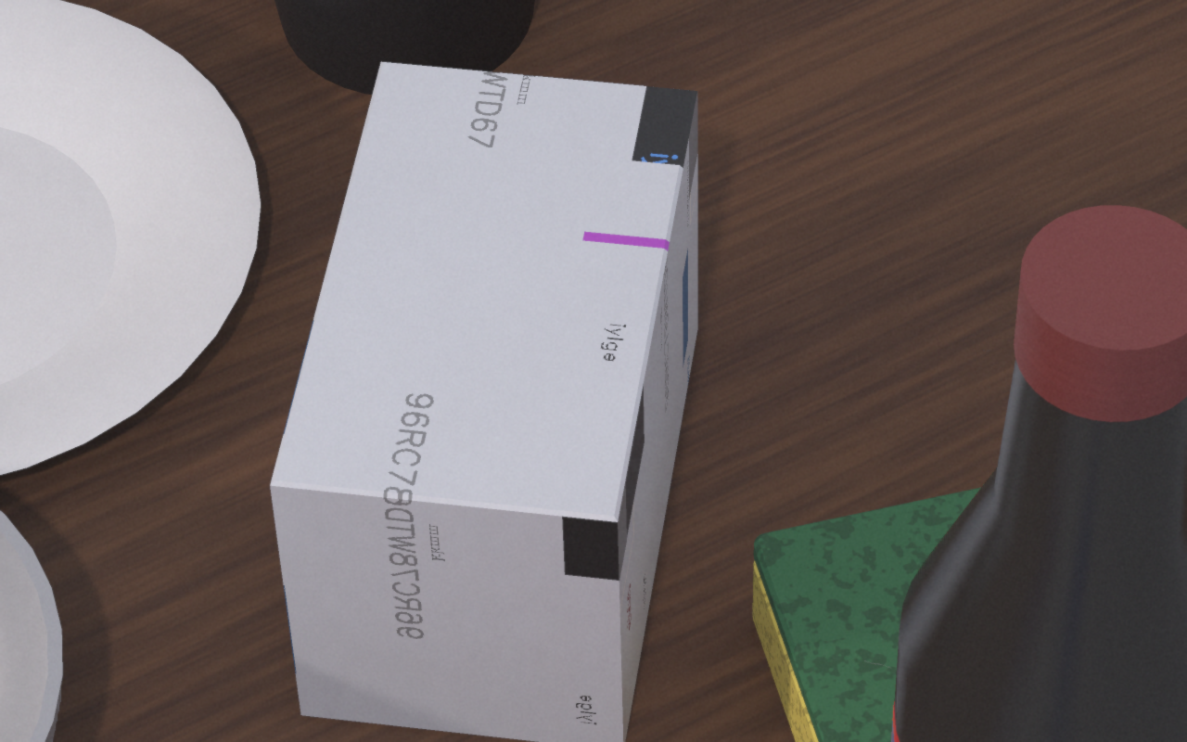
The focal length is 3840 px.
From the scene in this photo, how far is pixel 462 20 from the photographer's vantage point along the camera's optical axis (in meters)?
0.925

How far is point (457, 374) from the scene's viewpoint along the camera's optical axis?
30.70 inches

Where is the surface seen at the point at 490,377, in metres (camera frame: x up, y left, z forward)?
(-0.001, 0.021, 0.779)

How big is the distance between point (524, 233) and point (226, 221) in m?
0.118

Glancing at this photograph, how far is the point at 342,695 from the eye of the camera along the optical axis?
815mm

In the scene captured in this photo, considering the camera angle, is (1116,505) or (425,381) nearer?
(1116,505)

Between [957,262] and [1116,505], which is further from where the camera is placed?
[957,262]

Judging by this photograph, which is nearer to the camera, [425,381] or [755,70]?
[425,381]

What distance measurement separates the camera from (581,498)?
0.758 m

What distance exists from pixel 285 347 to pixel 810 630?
0.524 feet

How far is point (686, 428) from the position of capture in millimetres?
873

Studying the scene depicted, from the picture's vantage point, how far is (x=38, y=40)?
0.941 meters

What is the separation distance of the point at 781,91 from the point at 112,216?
16.6 cm

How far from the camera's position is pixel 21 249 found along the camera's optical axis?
2.979 ft

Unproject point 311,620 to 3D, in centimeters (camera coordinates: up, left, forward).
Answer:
(-5.2, 5.9, 79.6)

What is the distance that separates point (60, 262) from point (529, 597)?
0.604 ft

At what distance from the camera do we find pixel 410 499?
0.760 m
